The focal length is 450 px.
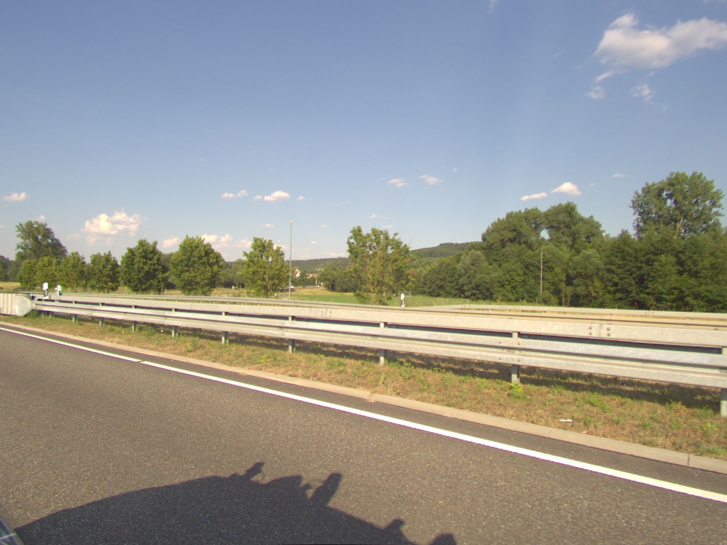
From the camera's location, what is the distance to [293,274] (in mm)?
50332

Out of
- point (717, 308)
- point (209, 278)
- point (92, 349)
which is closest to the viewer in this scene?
point (92, 349)

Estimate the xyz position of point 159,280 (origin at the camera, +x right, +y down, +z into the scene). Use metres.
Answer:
(-31.55, 1.19, 68.02)

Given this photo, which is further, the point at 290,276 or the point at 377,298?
the point at 290,276

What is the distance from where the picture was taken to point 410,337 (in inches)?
279

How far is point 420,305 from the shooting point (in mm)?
25937

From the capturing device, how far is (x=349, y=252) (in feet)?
133

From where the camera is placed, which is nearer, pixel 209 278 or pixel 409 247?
pixel 409 247

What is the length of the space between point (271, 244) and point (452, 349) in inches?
1816

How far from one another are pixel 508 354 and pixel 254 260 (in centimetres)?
4512

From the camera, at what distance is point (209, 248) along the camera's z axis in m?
60.3

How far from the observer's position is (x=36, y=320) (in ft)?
53.0

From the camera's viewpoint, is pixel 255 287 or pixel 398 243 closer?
pixel 398 243

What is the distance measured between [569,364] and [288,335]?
433 cm

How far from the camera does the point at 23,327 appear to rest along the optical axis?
14408 mm

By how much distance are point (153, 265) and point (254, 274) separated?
28.8 metres

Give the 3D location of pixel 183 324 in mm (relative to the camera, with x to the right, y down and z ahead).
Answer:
(-3919, 1091, 9631)

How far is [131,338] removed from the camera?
39.4 feet

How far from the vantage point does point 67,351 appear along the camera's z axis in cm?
1034

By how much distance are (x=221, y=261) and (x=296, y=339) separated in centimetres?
5770

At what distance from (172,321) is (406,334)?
23.1 ft

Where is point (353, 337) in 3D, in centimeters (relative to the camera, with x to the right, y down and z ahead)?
(-15, 94, 679)

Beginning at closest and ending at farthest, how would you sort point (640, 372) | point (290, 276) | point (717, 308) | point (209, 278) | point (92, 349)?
point (640, 372) → point (92, 349) → point (290, 276) → point (209, 278) → point (717, 308)
